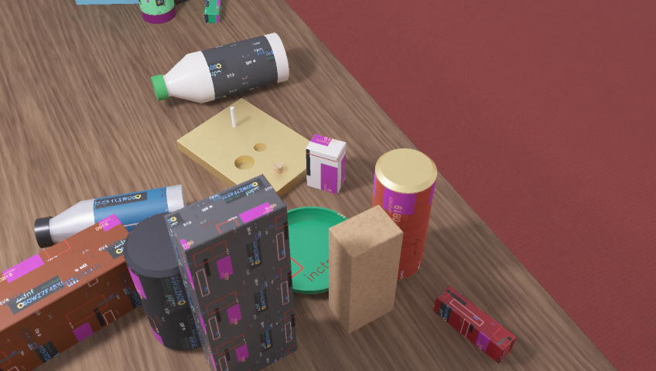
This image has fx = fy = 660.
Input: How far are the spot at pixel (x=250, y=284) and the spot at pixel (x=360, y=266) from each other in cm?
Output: 9.6 centimeters.
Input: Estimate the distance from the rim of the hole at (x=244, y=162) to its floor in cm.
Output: 1.0 centimeters.
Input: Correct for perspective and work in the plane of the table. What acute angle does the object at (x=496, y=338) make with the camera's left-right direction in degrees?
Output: 46°.
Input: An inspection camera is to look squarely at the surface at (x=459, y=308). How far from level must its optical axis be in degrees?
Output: 89°.
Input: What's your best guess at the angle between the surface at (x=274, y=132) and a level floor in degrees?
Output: 0°.
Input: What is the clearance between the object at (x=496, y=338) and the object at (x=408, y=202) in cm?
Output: 3.9 centimeters.
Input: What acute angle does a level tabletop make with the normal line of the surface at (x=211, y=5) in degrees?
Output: 90°.
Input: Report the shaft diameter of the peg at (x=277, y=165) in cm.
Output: 1.0 centimeters.
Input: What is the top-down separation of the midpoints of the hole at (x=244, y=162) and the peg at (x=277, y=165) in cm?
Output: 4.0 centimeters.
